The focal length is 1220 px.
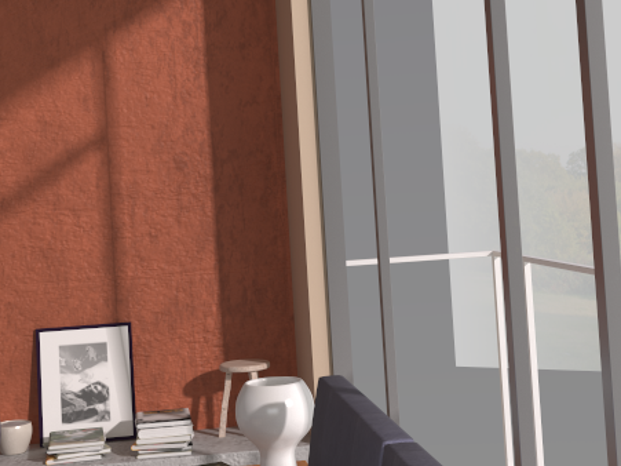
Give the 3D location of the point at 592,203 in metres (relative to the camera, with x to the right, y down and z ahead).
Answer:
(0.56, -0.06, 2.43)

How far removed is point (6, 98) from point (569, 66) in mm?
17669

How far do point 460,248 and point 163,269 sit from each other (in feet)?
59.1

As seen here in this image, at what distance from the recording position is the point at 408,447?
234 cm

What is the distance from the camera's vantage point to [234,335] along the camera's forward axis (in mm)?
6109

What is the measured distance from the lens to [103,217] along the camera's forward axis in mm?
5996

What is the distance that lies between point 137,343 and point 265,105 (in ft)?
4.37

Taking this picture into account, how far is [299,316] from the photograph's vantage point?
19.5 feet

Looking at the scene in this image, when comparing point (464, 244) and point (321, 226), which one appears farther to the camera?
point (464, 244)

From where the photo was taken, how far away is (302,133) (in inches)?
218

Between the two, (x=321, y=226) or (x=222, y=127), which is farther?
(x=222, y=127)

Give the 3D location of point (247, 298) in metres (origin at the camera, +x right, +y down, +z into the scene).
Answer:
(-0.32, 0.32, 6.11)

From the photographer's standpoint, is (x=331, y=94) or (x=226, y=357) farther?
(x=226, y=357)

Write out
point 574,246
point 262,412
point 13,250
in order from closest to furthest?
point 262,412
point 13,250
point 574,246

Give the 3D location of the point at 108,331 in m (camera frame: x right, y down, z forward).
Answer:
(-0.99, 0.48, 6.00)

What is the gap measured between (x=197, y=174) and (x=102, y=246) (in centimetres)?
58

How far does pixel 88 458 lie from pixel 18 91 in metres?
1.78

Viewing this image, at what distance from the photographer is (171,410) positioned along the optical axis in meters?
5.83

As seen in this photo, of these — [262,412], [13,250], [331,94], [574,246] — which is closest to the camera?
[262,412]

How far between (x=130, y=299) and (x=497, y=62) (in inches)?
138

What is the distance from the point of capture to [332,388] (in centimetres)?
304

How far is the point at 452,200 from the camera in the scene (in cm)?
2369

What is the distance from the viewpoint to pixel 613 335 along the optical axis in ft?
7.90
